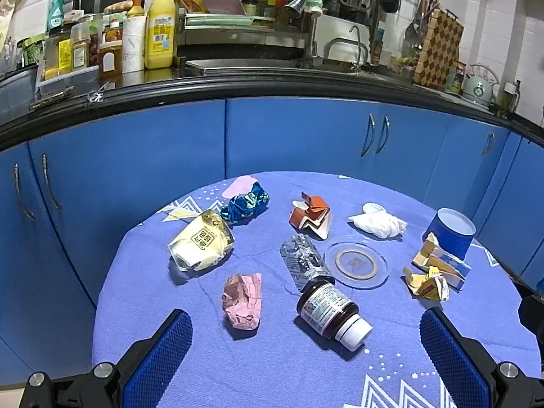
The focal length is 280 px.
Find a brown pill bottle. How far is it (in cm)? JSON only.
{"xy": [325, 308], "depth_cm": 24.0}
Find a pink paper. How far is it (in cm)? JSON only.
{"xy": [240, 298], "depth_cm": 25.0}
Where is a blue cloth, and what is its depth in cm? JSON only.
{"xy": [252, 407], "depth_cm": 19.3}
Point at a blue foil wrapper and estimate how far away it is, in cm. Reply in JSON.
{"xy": [242, 206], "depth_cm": 37.2}
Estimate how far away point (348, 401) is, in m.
0.208
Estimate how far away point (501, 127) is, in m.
1.015
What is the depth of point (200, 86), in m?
0.387
